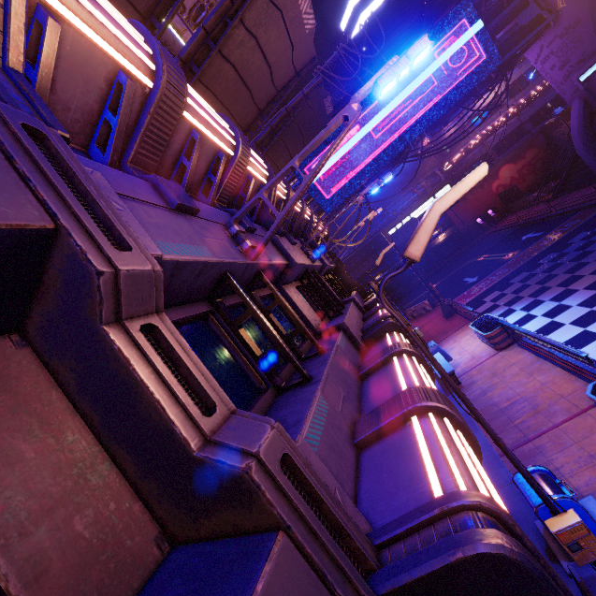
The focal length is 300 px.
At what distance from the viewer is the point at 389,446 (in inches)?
101

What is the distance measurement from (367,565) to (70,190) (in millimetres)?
2293

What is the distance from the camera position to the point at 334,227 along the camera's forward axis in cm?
6585

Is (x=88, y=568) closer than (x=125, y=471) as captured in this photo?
Yes

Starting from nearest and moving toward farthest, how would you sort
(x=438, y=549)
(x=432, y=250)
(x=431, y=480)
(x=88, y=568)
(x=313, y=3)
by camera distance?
(x=88, y=568)
(x=438, y=549)
(x=431, y=480)
(x=432, y=250)
(x=313, y=3)

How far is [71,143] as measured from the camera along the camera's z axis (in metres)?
2.59

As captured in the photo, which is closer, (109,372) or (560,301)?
(109,372)

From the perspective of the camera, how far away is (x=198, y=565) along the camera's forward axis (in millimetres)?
1148

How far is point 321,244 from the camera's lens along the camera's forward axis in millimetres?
15264

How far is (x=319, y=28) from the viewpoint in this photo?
66665 mm

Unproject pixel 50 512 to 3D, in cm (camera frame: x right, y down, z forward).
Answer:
(-92, 80, 111)

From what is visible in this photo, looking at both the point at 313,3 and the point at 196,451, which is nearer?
the point at 196,451

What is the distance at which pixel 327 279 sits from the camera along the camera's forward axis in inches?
522

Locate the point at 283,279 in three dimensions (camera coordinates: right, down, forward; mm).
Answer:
(-288, -384, 6149)

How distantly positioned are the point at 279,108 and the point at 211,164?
2409 inches

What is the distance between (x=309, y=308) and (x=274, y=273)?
1579mm

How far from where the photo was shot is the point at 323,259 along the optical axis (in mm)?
10918

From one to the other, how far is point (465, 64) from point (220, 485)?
84.3ft

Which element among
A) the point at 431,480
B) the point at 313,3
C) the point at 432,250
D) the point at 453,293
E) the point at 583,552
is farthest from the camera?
the point at 313,3

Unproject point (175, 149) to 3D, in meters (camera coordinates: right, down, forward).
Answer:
(-1.49, -1.81, 3.65)

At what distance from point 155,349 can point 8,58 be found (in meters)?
1.89

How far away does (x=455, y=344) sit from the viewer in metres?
15.5

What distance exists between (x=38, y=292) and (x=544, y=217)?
33.1 metres
